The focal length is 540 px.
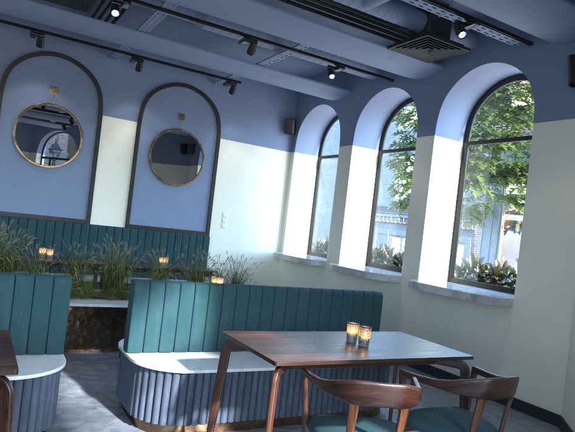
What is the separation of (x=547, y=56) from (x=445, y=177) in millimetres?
1762

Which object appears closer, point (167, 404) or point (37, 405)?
point (37, 405)

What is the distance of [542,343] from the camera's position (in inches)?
191

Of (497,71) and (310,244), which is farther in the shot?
(310,244)

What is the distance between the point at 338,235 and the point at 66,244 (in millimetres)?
3741

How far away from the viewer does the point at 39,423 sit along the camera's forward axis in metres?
3.14

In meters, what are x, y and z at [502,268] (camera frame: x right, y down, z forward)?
(2.33, 0.57, 5.89)

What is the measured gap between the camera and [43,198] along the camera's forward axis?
732 centimetres

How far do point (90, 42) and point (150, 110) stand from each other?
1.28 meters

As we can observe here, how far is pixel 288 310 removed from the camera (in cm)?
432

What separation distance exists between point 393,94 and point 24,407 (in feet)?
19.2

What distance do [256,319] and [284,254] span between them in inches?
166

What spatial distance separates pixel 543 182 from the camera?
502cm

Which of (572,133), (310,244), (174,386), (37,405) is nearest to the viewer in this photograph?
(37,405)

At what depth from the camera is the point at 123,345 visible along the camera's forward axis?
154 inches

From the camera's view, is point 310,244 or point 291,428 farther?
point 310,244

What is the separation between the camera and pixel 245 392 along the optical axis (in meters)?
3.71

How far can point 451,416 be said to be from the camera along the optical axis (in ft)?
9.92

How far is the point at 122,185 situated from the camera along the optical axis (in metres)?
7.83

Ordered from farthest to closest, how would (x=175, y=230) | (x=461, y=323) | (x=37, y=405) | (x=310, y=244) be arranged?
(x=310, y=244) > (x=175, y=230) > (x=461, y=323) > (x=37, y=405)

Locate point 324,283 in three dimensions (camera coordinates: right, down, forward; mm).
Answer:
(536, 983, 7909)

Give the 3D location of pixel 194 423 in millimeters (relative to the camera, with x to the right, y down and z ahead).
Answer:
(-606, 1344, 3524)

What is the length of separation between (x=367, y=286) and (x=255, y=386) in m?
3.55
